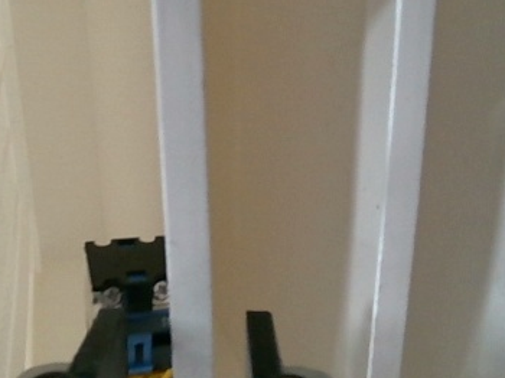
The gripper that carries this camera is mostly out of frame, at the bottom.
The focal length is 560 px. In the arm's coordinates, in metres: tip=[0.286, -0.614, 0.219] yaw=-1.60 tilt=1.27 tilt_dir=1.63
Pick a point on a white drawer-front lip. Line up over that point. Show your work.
White drawer-front lip: at (181, 160)
Going straight down, the gripper lands at: (195, 359)
Error right in the image ≈ 0.010 m (as if seen from straight overhead; perspective puts the point's pixel left of the landing spot)
Error up in the image ≈ 0.062 m
Image right, in the arm's axes = (cos(yaw), sin(yaw)) = (cos(-1.60), sin(-1.60)) = (-0.029, -1.000)
Image up, in the arm's axes = (-sin(yaw), cos(yaw)) = (1.000, -0.029)
Move = error right · image right + error up · image up = 0.010 · (-0.029, -1.000) + 0.062 · (1.000, -0.029) = (0.062, -0.012) m
New position = tip + move = (0.286, -0.614) + (0.062, -0.012) = (0.348, -0.626) m
Distance to move = √(0.062² + (-0.012)²) = 0.063 m
Lined up to begin with (within 0.02 m)? 0.063 ≥ 0.02, so no
